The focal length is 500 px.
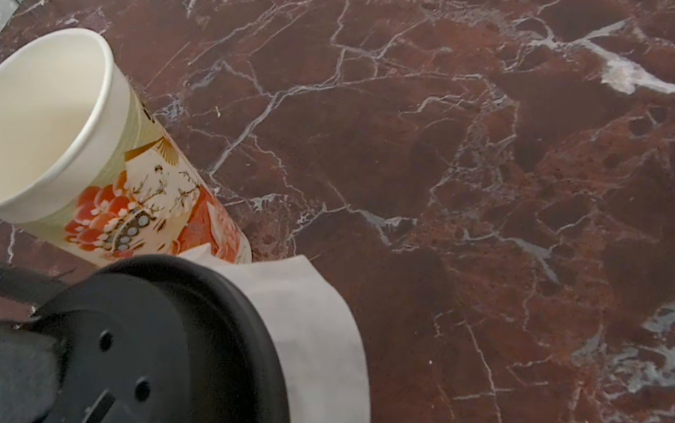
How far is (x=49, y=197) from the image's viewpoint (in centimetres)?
18.2

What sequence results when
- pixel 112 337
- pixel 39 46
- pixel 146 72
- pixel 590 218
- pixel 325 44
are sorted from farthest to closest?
pixel 146 72
pixel 325 44
pixel 590 218
pixel 39 46
pixel 112 337

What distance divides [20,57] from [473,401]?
270mm

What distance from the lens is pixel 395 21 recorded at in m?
0.390

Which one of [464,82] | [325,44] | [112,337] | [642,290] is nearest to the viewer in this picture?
[112,337]

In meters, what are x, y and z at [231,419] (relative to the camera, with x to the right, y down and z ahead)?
(-0.023, 0.040, 0.106)

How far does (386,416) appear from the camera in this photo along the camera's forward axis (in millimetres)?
275

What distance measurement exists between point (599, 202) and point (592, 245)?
24 millimetres

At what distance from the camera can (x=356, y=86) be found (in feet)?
1.225

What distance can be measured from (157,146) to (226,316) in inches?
5.24

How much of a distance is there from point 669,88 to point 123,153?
0.985 feet

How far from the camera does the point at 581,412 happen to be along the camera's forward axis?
25.5cm

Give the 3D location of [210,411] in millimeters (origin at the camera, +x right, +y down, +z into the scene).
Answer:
(-27, 38, 104)

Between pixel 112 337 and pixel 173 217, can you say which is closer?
pixel 112 337

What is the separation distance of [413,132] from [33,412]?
0.273 meters

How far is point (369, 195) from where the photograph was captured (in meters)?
0.332

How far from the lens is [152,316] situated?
4.49 inches

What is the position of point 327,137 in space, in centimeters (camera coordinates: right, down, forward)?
(-1.0, -5.1, 36.1)

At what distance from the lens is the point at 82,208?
0.196m

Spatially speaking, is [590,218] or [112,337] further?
[590,218]

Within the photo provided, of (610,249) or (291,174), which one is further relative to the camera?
(291,174)

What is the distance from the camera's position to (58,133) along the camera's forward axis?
9.28 inches

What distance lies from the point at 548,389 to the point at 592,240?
7.6cm
